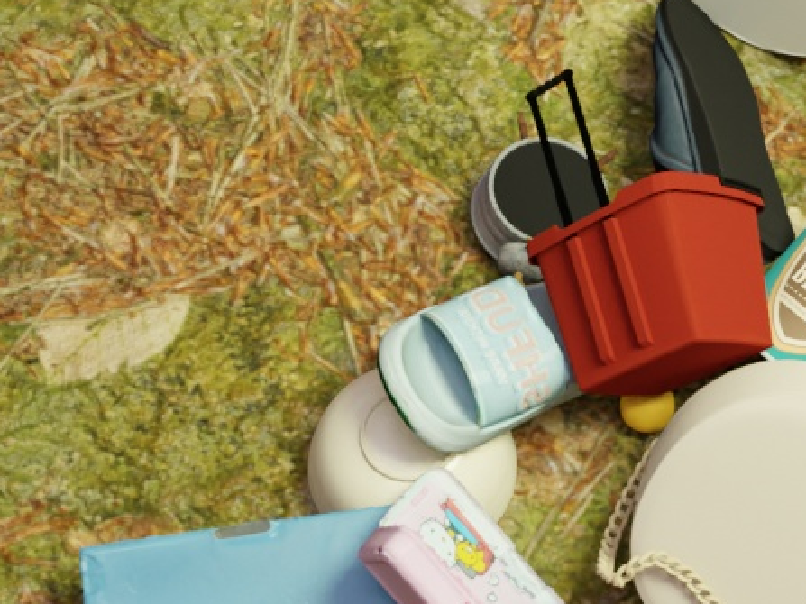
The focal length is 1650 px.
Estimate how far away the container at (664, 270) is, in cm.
112.4
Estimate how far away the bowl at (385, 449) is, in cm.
116.7
